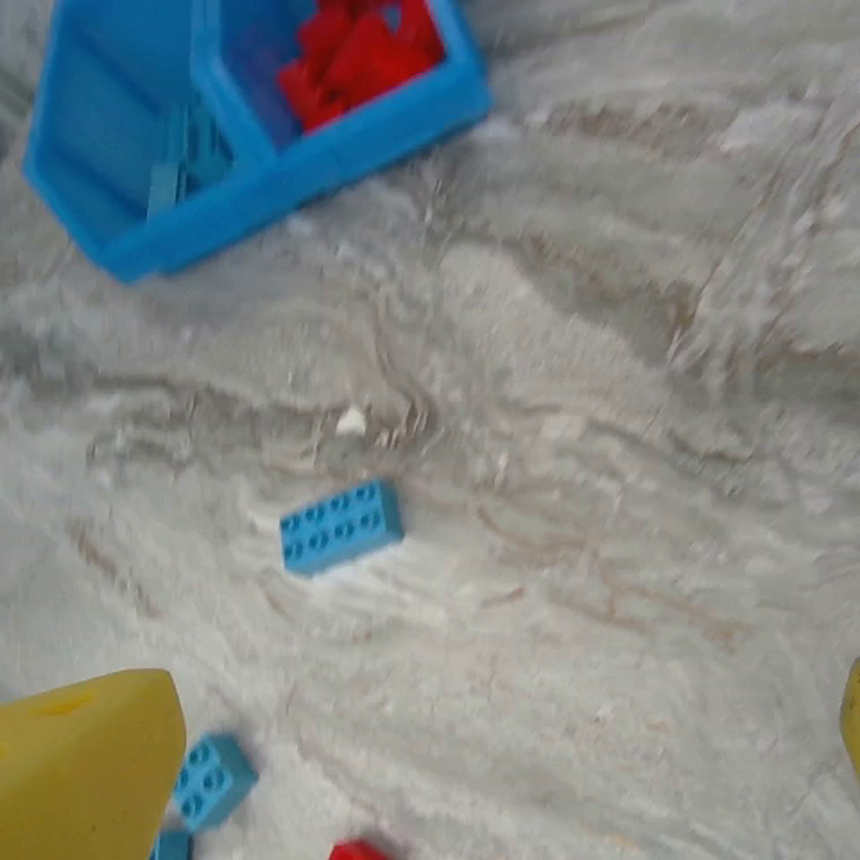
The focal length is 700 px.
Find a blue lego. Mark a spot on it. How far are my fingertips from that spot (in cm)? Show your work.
Where the fingertips would meet: pixel (512, 695), depth ≈ 9.3 cm
Blue lego: pixel (352, 524), depth ≈ 36.7 cm
Forward = object depth − fingertip depth = 36.7 − 9.3 = 27.4 cm
Right of the fingertips ≈ -8.1 cm
Down from the fingertips ≈ 1.4 cm
Distance = √(forward² + right² + down²) = √(27.4² + (-8.1)² + 1.4²) = 28.6 cm
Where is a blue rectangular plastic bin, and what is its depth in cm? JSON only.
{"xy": [129, 61], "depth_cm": 58.7}
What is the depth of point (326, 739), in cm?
34.7
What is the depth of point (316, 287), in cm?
47.7
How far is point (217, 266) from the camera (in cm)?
52.6
